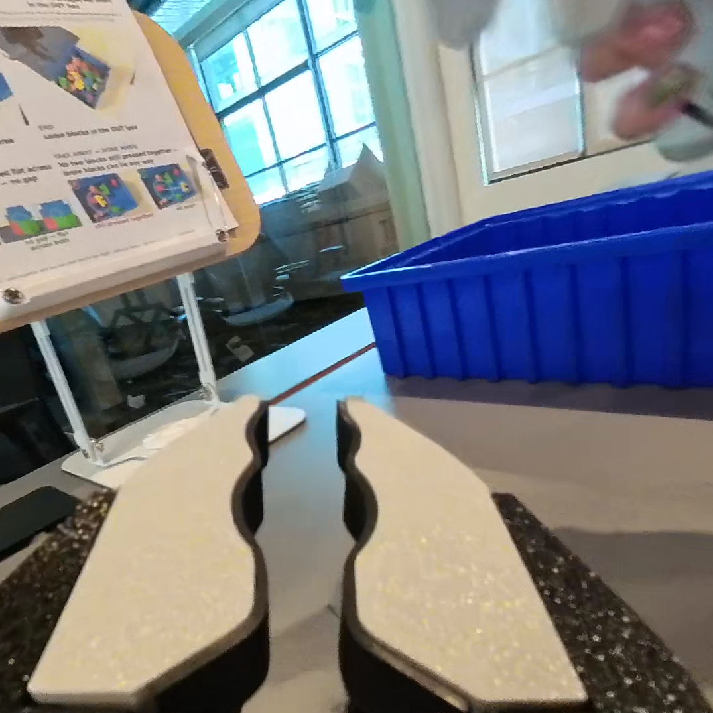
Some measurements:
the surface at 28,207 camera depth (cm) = 40.5
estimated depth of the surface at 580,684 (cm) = 6.2
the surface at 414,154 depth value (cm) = 452.8
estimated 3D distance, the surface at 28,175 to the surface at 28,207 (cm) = 2.6
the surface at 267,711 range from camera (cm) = 18.1
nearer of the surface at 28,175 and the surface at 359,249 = surface at 28,175
